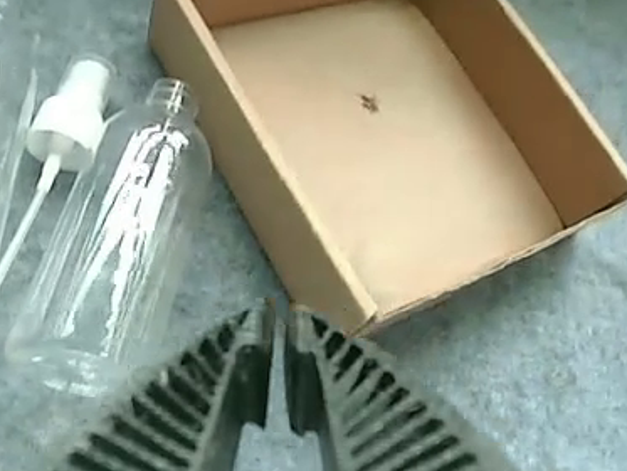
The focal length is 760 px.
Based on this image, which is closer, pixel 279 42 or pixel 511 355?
pixel 511 355

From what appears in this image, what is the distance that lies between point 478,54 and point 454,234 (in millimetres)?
97

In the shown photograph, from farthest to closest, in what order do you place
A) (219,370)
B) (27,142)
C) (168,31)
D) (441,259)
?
(441,259)
(168,31)
(27,142)
(219,370)

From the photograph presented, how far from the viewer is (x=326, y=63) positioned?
0.341 meters

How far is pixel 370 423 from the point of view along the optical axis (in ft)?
0.329

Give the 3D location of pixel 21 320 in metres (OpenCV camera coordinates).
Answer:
(-0.092, 0.026, 0.244)

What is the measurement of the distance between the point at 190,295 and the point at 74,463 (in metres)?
0.176

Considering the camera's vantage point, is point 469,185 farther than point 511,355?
Yes

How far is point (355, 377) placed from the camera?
0.109 meters

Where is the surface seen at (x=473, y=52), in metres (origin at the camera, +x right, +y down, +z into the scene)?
(0.078, -0.089, 0.362)

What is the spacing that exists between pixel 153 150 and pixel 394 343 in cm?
11.4

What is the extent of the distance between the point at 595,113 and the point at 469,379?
0.594 ft

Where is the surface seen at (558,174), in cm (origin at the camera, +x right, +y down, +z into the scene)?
(11.2, -2.8, 34.2)

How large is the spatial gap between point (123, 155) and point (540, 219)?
0.189m

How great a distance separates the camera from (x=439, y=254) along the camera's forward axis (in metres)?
0.314

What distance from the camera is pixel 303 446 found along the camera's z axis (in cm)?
26.0

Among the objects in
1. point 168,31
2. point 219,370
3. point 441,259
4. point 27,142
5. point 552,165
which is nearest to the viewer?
point 219,370

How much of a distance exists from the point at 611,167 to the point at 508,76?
2.55 inches

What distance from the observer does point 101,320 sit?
0.828 ft

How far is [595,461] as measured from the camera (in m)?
0.298

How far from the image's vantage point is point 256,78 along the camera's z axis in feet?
1.055

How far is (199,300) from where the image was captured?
0.269 meters

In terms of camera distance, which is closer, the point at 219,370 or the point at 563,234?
the point at 219,370
